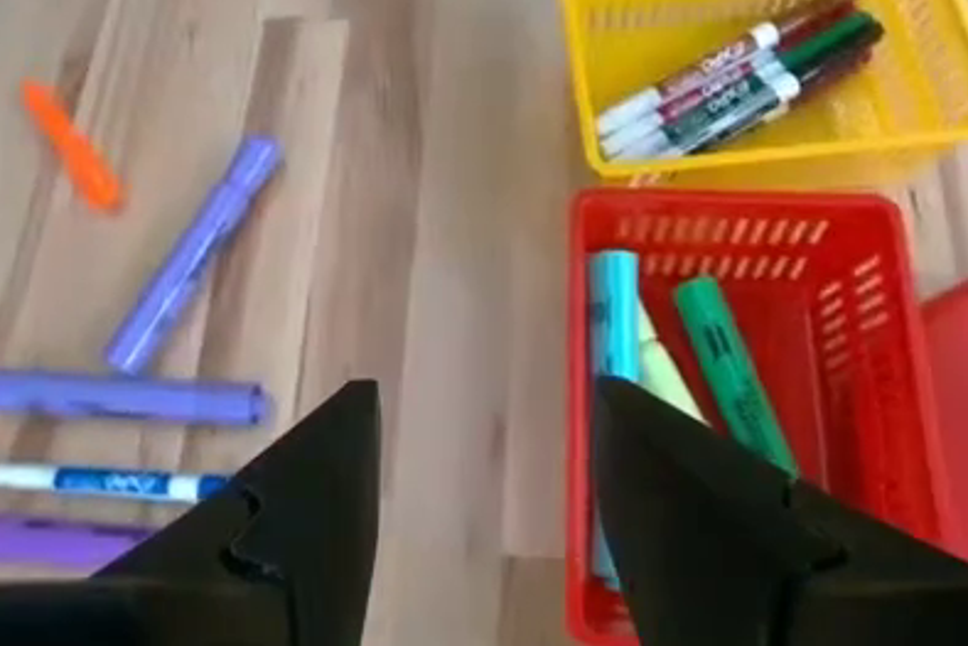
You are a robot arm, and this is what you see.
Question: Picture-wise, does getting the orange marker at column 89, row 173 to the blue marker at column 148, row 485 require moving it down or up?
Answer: Down.

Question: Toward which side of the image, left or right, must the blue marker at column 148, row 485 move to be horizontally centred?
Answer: Right.

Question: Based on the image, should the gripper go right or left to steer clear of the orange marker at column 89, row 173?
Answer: Right.

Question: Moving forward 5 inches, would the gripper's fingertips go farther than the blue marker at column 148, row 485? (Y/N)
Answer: N.

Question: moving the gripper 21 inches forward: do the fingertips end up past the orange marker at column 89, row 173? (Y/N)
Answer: Y.

